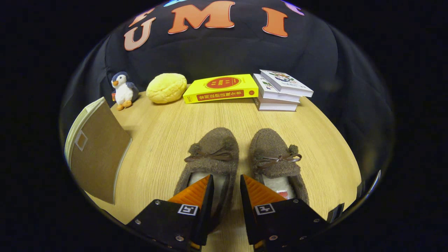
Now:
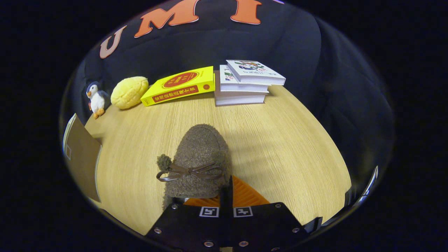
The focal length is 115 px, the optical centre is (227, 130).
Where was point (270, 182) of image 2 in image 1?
[308, 171]
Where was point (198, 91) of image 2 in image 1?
[244, 95]
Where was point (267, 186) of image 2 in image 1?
[307, 174]
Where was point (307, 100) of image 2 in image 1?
[323, 111]
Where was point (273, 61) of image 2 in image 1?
[296, 73]
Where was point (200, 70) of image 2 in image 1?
[239, 76]
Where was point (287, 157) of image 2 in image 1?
[317, 154]
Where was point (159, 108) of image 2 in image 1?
[203, 106]
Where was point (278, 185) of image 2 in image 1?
[314, 174]
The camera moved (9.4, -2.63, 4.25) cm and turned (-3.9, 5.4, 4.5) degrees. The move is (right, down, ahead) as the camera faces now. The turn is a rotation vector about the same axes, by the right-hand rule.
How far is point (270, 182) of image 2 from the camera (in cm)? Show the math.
Match in image 1: (308, 171)
Lens distortion: too large to triangulate
Depth by eye ~ 17.2 cm
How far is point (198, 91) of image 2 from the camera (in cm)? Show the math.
Match in image 1: (244, 95)
Lens distortion: too large to triangulate
Depth by eye ~ 31.6 cm
